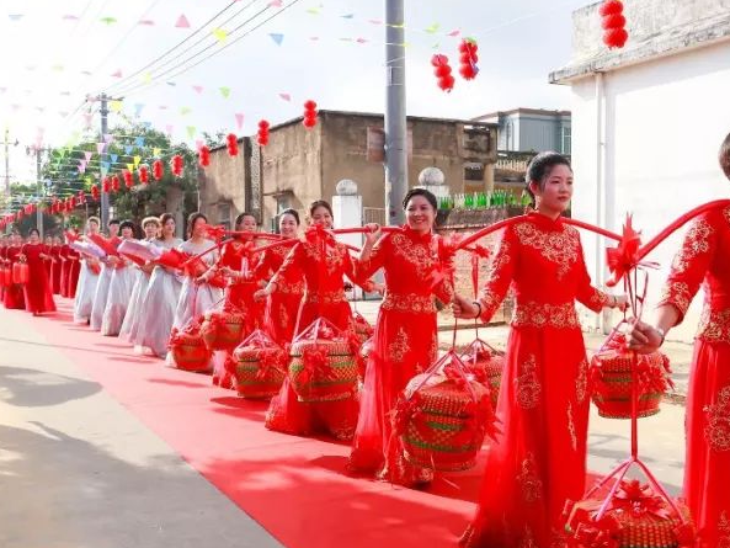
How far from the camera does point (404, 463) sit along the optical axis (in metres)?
4.97

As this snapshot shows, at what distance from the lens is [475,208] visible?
16.6 meters

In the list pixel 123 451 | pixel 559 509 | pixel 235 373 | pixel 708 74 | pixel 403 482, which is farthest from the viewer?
pixel 708 74

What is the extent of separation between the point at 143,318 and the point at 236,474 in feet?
21.2

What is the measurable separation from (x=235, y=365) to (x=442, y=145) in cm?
1652

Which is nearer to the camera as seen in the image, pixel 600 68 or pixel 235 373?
pixel 235 373

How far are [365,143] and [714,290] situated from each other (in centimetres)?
1926

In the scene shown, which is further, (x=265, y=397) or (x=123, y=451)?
(x=265, y=397)

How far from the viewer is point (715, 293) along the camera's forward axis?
2.79 m

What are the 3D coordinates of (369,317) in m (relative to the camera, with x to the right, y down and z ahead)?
(0.09, 0.77, 15.94)

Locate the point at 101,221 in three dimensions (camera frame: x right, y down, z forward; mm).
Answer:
(-8396, -1662, 29355)

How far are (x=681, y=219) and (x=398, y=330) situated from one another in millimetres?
2507

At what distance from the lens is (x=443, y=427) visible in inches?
150

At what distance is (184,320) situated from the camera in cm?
1073

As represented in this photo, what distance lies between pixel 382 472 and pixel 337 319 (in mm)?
1453

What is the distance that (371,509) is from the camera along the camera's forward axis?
462 centimetres

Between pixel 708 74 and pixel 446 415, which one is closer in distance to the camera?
pixel 446 415

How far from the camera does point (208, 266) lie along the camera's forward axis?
32.3ft

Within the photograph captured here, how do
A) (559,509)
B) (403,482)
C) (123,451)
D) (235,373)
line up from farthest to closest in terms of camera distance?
(235,373) → (123,451) → (403,482) → (559,509)

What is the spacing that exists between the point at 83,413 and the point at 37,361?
3.72 metres

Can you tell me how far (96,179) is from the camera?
2899 centimetres

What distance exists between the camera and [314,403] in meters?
5.77

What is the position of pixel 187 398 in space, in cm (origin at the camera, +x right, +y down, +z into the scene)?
(-160, 113, 819)
